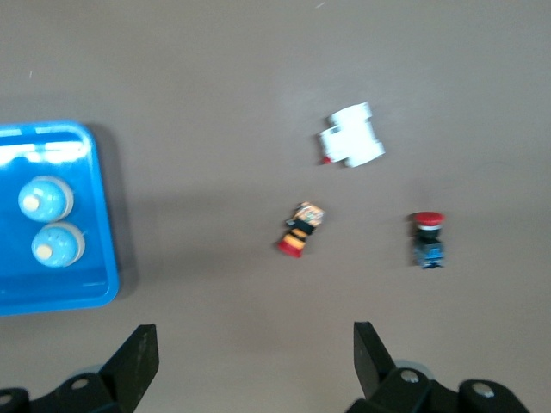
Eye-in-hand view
(1) Camera distance of the tray seen at <52, 297> in centimeters?
Solution: 48.8 centimeters
(2) Not the pixel distance, the real one: how far is the tray seen at <52, 297> from pixel <40, 45> in centimeters?
Solution: 35.5 centimeters
(3) What depth does the camera see pixel <200, 390> at in centimeters?
Solution: 54.2 centimeters
(4) Based on this photo, what's the distance between pixel <200, 390> and pixel <105, 321> in centimeters?
Solution: 18.9 centimeters
(5) Need depth of pixel <17, 120> from the camera. In centimeters, please.
Solution: 46.2 centimeters
(6) Which one is farther, camera-wise: pixel <40, 45> or pixel <105, 321>?
Solution: Pixel <105, 321>
(7) How far back from the lens is pixel <479, 309> in centimeters?
Solution: 52.9 centimeters
